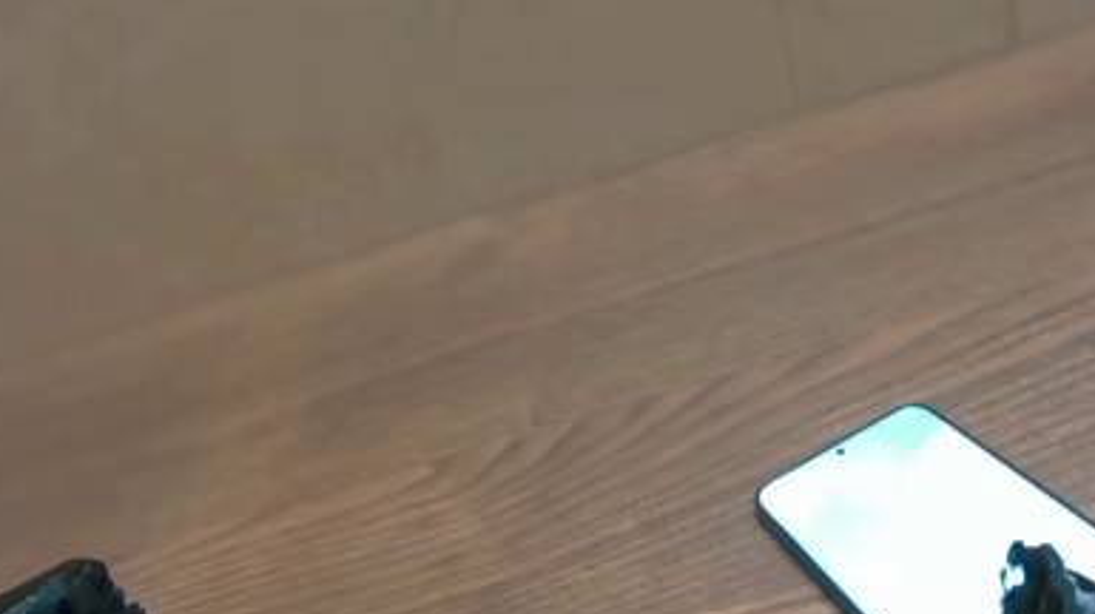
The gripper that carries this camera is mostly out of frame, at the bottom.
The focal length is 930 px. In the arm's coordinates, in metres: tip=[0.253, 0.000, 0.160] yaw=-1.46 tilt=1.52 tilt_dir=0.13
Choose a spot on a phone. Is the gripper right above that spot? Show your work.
Phone: pixel (931, 535)
Going straight down, the gripper lands: below the picture
Offset right in the picture ≈ 0.073 m
Offset up in the picture ≈ 0.147 m
Picture right, in the arm's axes = (cos(yaw), sin(yaw)) = (cos(-1.46), sin(-1.46)) = (0.111, -0.994)
Picture up, in the arm's axes = (-sin(yaw), cos(yaw)) = (0.994, 0.111)
Move = offset right · picture right + offset up · picture up = 0.073 · (0.111, -0.994) + 0.147 · (0.994, 0.111) = (0.154, -0.056) m
New position = tip + move = (0.253, 0.000) + (0.154, -0.056) = (0.407, -0.056) m
Distance to move = √(0.154² + (-0.056)²) = 0.164 m
Lined up (within 0.02 m)? 0.164 ≥ 0.02, so no
